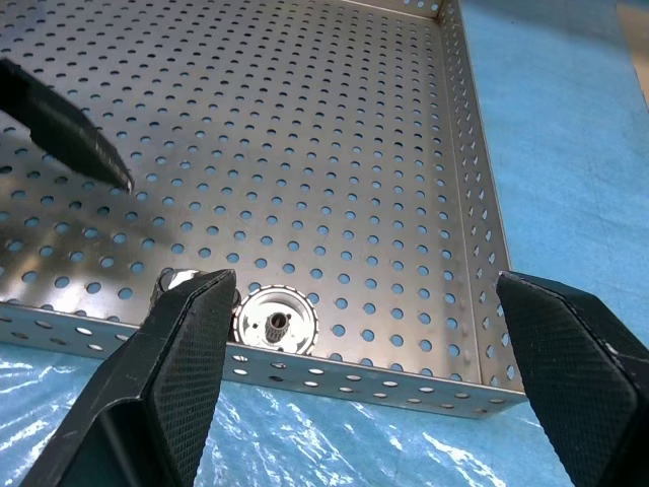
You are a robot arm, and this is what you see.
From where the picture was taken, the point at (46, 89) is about 16.8 cm away.
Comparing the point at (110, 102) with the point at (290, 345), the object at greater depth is the point at (110, 102).
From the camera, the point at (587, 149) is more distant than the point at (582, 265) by 6.7 cm.
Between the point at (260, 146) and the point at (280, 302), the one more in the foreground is the point at (280, 302).
